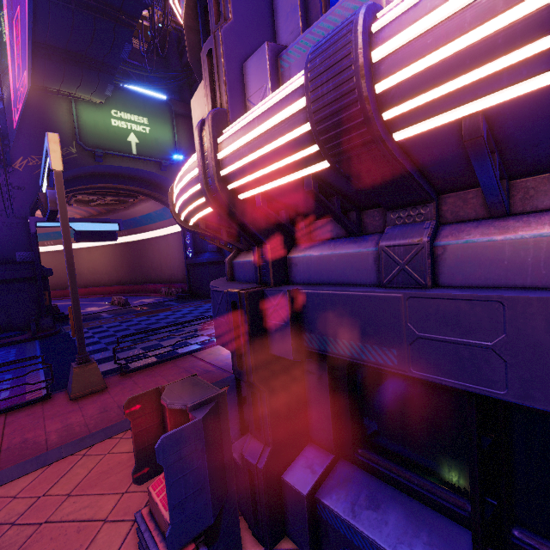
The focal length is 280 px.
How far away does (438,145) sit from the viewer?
1.71 metres

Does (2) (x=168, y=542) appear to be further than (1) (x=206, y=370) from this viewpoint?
No

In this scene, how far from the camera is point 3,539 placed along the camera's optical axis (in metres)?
3.59

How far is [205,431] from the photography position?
2.62 metres

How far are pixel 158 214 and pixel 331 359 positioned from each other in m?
35.1

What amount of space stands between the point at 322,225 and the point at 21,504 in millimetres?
5971

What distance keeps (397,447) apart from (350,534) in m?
0.95

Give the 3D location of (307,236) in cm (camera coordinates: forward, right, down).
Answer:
(323, 38, -45)

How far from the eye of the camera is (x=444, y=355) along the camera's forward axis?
193 cm

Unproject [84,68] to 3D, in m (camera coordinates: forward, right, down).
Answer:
(16.22, -11.23, -12.19)

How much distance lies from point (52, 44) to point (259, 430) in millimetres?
21493

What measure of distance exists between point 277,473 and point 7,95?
17220 millimetres

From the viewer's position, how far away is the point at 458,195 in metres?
2.14

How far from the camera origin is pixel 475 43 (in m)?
1.22

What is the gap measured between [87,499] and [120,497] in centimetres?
50

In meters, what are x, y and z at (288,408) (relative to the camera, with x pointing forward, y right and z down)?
(3.36, 0.16, 1.63)

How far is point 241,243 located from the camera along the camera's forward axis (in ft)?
14.4

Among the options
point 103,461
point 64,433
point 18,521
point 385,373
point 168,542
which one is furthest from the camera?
point 64,433

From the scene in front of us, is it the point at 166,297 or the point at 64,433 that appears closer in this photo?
the point at 64,433

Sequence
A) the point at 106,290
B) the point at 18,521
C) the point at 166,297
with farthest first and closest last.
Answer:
the point at 106,290
the point at 166,297
the point at 18,521

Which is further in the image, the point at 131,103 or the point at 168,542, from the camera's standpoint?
the point at 131,103

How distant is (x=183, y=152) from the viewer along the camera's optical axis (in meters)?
26.4

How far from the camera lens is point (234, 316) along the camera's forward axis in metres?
3.17
